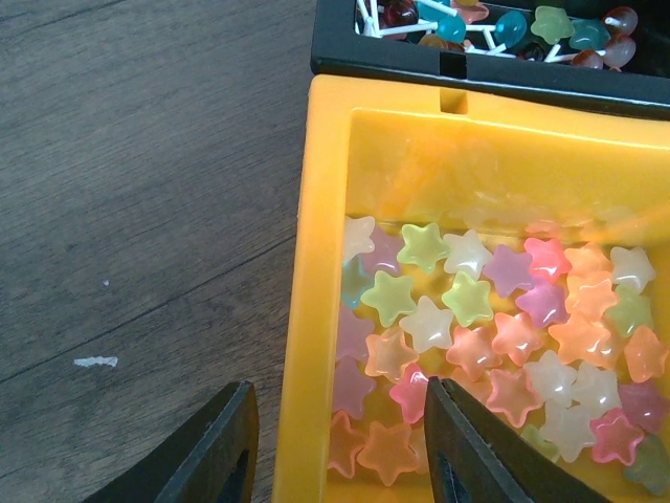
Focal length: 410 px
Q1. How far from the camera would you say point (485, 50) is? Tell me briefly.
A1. Point (485, 50) has a depth from the camera of 19 cm.

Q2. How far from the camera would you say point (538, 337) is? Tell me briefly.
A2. Point (538, 337) has a depth from the camera of 16 cm.

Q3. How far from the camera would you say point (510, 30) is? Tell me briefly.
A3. Point (510, 30) has a depth from the camera of 19 cm.

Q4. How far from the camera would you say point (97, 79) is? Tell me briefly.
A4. Point (97, 79) has a depth from the camera of 17 cm.

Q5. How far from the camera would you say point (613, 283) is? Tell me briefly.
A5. Point (613, 283) has a depth from the camera of 17 cm.

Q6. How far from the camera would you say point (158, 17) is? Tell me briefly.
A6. Point (158, 17) has a depth from the camera of 18 cm.

